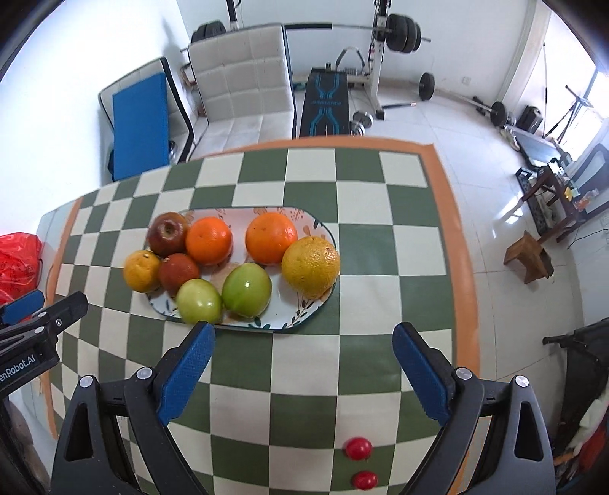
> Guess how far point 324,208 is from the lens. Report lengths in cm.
about 34.0 cm
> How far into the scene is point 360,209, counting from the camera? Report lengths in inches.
about 13.2 in
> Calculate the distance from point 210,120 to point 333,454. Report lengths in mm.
about 1218 mm
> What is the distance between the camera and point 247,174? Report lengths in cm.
about 37.4 cm
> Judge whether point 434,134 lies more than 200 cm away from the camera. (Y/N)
N
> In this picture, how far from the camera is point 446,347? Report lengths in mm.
about 255 mm
